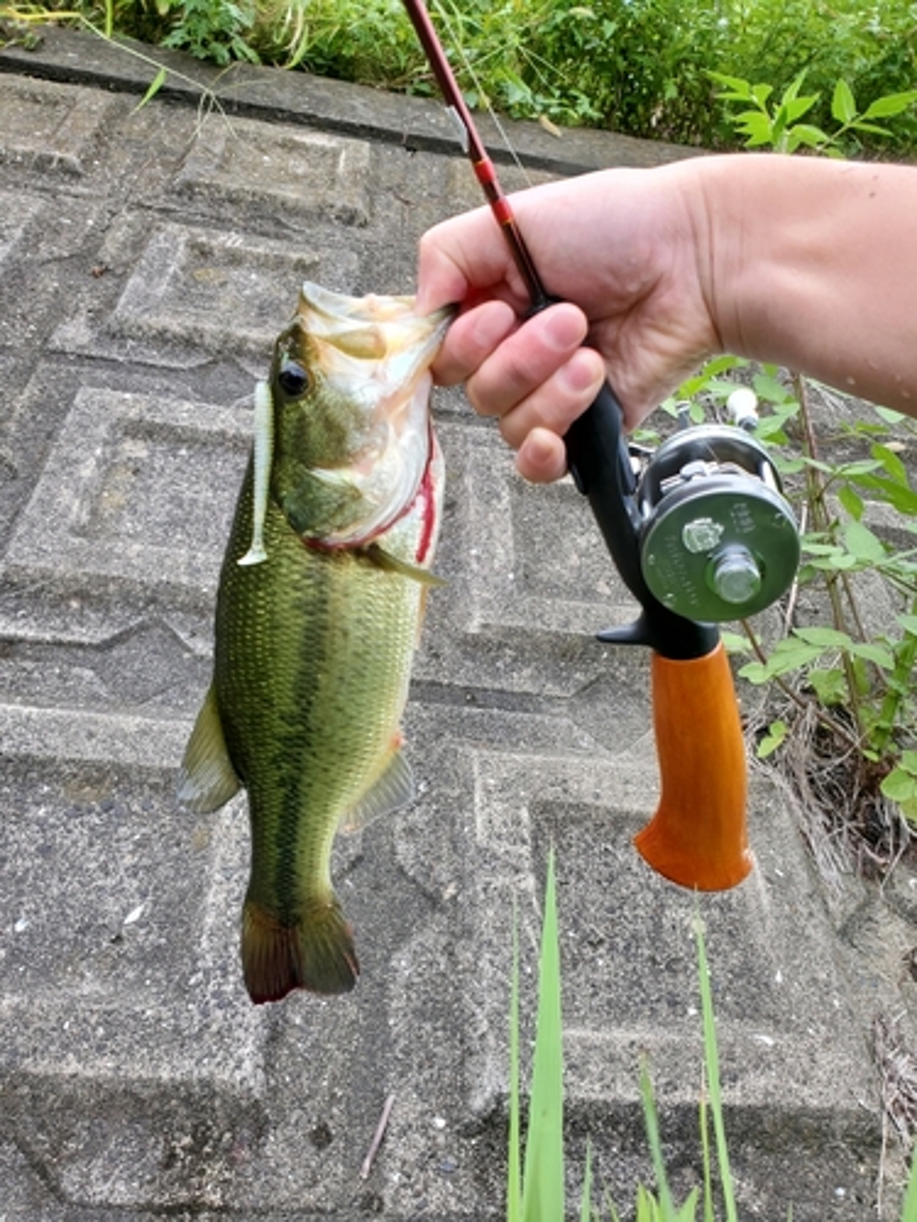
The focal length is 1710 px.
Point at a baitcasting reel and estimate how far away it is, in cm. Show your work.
Location: (715, 521)
Endpoints: (722, 619), (729, 397)
Size in the image = √((729 − 722)² + (619 − 397)²) = 222 px
Actual size ≈ 7.5 cm
Distance = focal length × actual size ÷ size in the image = 1710 × 7.5 ÷ 222 = 57.8 cm
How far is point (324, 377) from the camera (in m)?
0.616
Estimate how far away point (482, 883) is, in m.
0.770
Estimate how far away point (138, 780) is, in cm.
79.8
